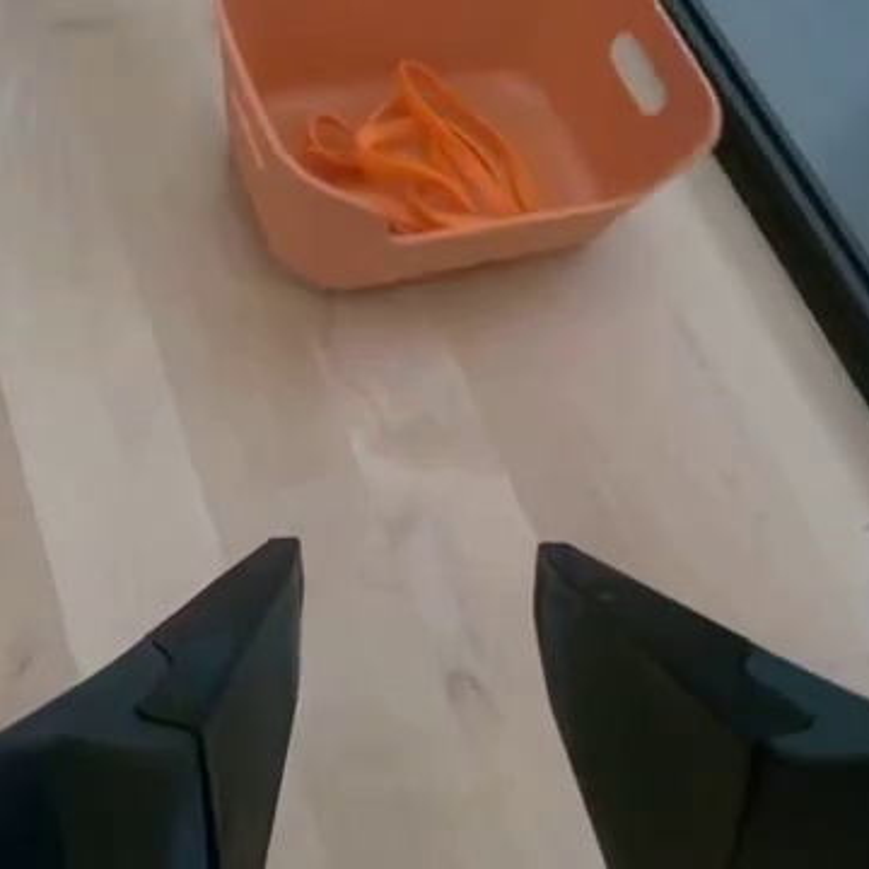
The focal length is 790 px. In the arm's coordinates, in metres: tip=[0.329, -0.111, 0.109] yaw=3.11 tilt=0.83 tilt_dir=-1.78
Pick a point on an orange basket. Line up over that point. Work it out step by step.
Orange basket: at (578, 73)
Spot straight below the gripper: (307, 687)
Gap right in the picture: about 0.095 m
Gap up in the picture: about 0.225 m
Picture right, in the arm's axes = (cos(yaw), sin(yaw)) = (cos(3.11), sin(3.11)) = (-1.000, 0.032)
Picture up, in the arm's axes = (-sin(yaw), cos(yaw)) = (-0.032, -1.000)
Move = gap right * picture right + gap up * picture up = 0.095 * (-1.000, 0.032) + 0.225 * (-0.032, -1.000) = (-0.102, -0.222) m
Goal = tip + move = (0.329, -0.111) + (-0.102, -0.222) = (0.227, -0.333) m
Length of the move = sqrt((-0.102)^2 + (-0.222)^2) = 0.244 m
Lined up already (within 0.02 m)? 0.244 >= 0.02, so no
